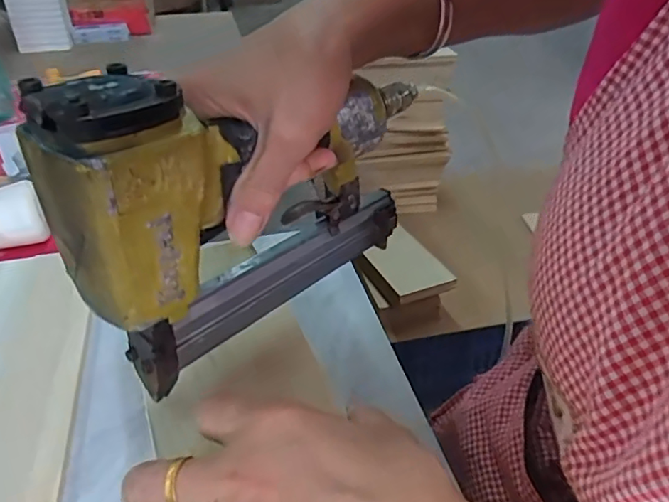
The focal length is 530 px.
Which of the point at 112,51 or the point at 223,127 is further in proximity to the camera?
the point at 112,51

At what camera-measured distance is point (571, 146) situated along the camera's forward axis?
0.23 meters

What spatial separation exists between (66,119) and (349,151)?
6.52 inches

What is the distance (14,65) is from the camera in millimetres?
1193

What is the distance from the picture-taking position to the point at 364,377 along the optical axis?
1.318 feet

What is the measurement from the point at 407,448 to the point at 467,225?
3.240 feet

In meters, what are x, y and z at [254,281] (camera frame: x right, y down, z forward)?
(-0.047, 0.017, 0.315)

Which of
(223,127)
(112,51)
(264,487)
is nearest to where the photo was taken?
(264,487)

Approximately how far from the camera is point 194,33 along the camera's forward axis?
1.47 metres

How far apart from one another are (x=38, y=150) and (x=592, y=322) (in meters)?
0.21

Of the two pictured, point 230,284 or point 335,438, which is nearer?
point 335,438

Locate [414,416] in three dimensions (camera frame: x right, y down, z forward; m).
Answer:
(0.056, 0.114, 0.379)

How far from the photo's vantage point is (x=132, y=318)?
23.3cm

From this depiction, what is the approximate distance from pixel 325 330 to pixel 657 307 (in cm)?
29.7

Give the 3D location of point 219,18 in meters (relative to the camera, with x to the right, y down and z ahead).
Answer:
(-0.332, -0.672, 1.513)

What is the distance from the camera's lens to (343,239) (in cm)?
36.9

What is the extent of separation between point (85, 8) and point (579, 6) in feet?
4.27

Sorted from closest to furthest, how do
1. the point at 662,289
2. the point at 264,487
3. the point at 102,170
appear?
the point at 662,289
the point at 102,170
the point at 264,487

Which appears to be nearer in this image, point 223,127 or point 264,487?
point 264,487

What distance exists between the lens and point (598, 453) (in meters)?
0.18

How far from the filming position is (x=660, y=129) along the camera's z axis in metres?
0.17

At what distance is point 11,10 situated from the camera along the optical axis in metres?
1.17
